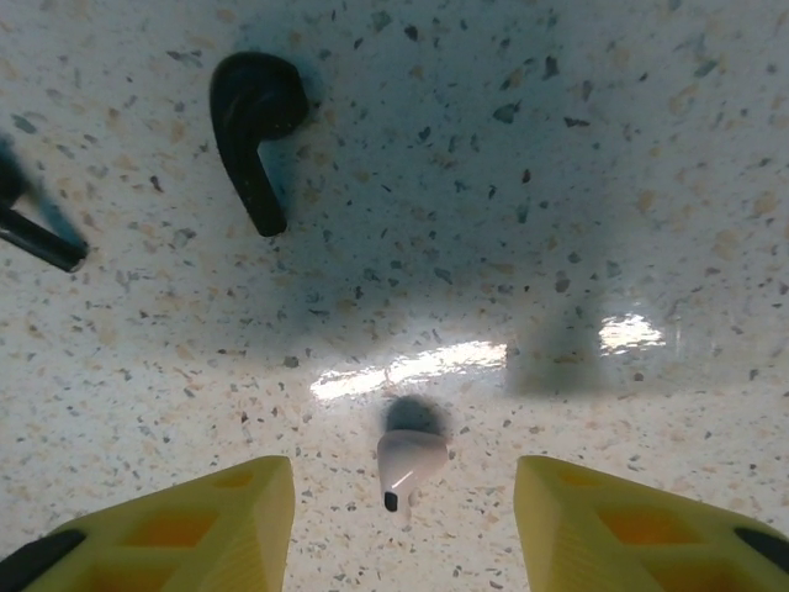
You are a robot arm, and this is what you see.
Input: If tape were laid horizontally from the left edge of the picture, which would it reach using less tape, the black earbud seen at [259, 99] or the pale earbud seen at [412, 455]?
Output: The black earbud.
Input: After flipping this image so top swaps with bottom, is the black earbud seen at [259, 99] on the left or right?
Output: Left.
